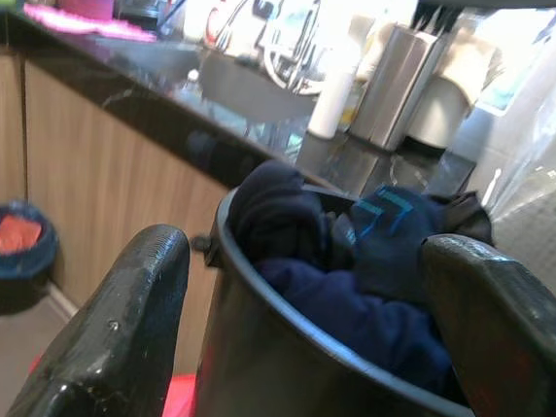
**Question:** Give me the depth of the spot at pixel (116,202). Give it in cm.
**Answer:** approx. 91.2 cm

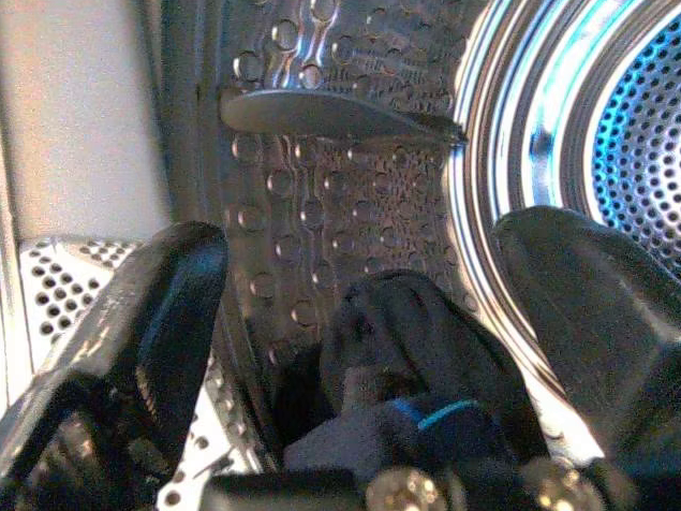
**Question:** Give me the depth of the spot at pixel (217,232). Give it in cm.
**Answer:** approx. 9.2 cm

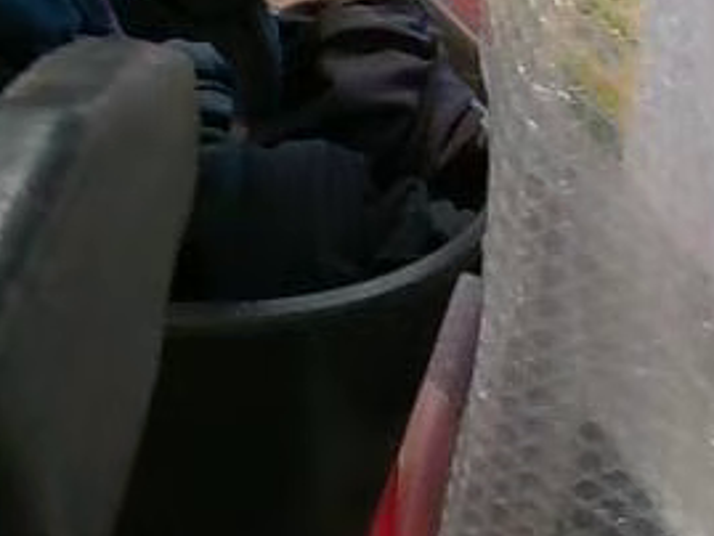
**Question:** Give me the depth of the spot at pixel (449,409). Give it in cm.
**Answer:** approx. 42.2 cm

